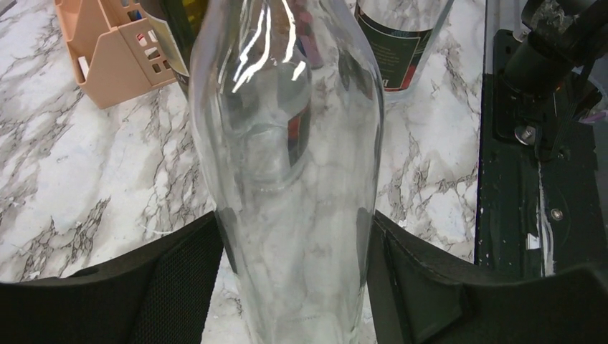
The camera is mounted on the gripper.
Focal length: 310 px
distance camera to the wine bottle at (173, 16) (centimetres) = 23.7
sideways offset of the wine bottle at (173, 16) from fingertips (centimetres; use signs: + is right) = -9.4
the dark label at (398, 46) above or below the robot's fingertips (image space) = above
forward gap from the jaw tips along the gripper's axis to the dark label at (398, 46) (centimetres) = 21.0
